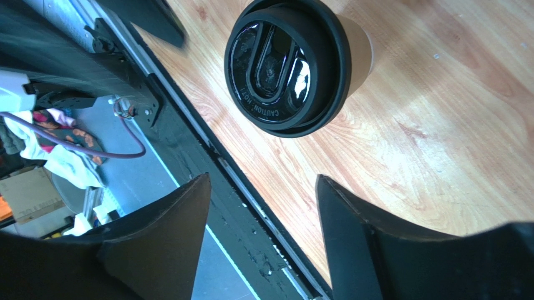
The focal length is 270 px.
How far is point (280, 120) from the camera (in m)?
0.165
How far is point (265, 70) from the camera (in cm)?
16.2
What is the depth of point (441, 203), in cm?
22.4
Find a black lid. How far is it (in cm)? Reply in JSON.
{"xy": [282, 61], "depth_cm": 15.3}
